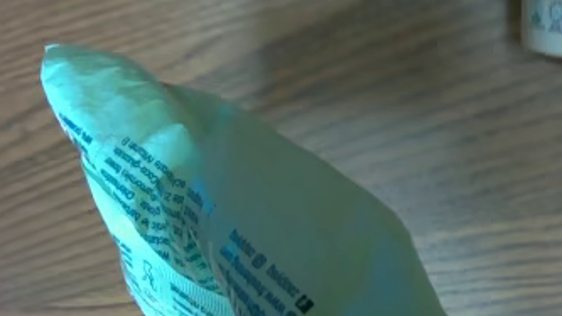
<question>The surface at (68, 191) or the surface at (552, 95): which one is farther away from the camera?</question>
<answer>The surface at (68, 191), by depth.</answer>
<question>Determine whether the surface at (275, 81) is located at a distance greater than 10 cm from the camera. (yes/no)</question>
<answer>yes</answer>
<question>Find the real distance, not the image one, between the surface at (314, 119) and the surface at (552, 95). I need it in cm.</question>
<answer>My estimate is 10.7 cm.</answer>
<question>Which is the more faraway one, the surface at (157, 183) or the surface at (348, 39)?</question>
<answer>the surface at (348, 39)</answer>
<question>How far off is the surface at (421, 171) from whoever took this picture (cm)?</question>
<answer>Approximately 25.6 cm.</answer>
